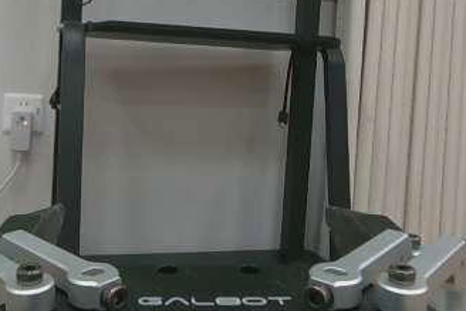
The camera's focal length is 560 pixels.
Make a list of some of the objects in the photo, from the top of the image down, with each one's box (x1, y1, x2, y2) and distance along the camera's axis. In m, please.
- white wall socket: [1, 94, 45, 133]; 1.211 m
- white power adapter: [9, 108, 34, 152]; 1.194 m

